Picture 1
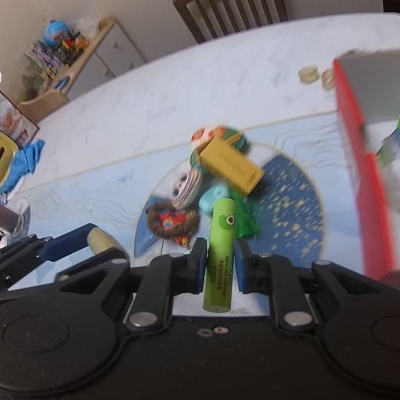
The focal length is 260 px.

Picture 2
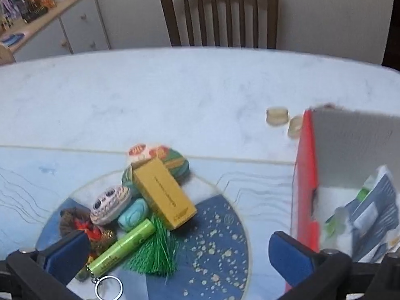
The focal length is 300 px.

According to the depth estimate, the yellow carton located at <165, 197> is 12 inches from the camera.
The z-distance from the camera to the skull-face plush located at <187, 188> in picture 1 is 12 inches.
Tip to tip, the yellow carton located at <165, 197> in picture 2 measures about 3 inches.
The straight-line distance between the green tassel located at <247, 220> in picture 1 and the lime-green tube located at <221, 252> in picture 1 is 6 inches.
